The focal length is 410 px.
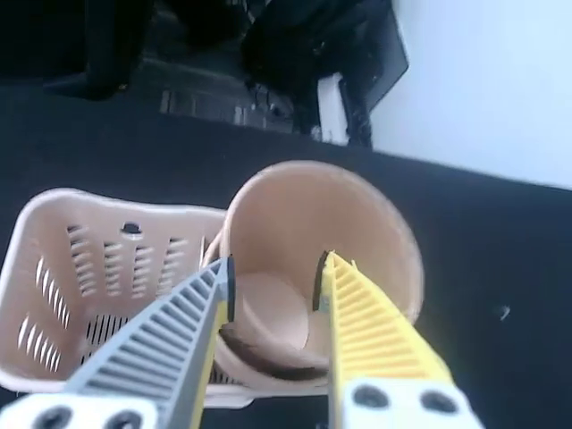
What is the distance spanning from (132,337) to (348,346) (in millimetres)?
49

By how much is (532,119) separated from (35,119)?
0.788 meters

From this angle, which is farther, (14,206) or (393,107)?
(393,107)

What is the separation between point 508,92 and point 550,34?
117 millimetres

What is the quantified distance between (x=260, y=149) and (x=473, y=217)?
284 millimetres

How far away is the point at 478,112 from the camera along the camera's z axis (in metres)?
0.859

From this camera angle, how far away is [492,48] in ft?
2.750

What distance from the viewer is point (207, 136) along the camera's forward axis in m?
0.468

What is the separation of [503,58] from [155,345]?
3.038 ft

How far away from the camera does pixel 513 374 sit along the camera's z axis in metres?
0.420

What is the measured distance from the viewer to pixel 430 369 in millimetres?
85

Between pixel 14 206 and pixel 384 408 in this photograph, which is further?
pixel 14 206

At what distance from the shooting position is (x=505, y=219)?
0.534 meters

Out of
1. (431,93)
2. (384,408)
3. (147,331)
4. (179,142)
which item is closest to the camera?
(384,408)

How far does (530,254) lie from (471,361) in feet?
0.612

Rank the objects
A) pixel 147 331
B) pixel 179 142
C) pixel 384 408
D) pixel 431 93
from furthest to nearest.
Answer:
pixel 431 93
pixel 179 142
pixel 147 331
pixel 384 408

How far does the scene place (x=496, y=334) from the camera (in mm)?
440

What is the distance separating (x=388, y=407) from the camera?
0.244ft

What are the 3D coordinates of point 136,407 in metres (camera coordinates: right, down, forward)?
(-0.024, 0.034, 0.070)

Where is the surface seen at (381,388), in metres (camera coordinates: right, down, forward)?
(0.020, 0.034, 0.077)

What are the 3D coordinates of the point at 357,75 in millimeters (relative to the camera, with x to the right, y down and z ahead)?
(256, -424, 1291)

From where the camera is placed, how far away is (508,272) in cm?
49.0

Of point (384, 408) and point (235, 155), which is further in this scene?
point (235, 155)
